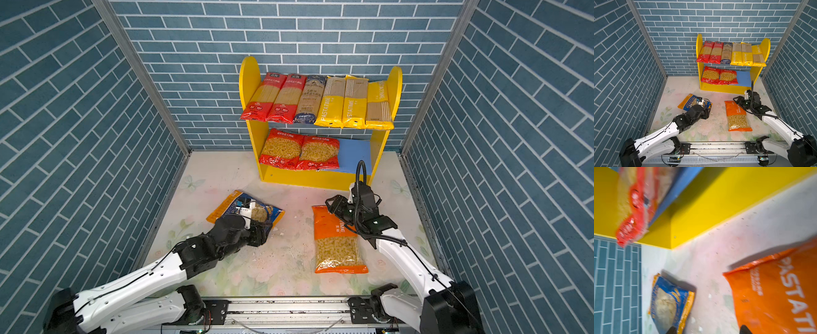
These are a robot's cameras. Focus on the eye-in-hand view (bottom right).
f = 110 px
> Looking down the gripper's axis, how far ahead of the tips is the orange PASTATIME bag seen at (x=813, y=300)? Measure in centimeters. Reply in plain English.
Depth-wise, along the approach, the orange PASTATIME bag seen at (x=813, y=300) lies in front of the fingers by 3.5 centimeters.
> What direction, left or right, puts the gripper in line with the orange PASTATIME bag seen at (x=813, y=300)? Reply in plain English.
For alignment with the orange PASTATIME bag seen at (x=813, y=300), the direction of travel is right.
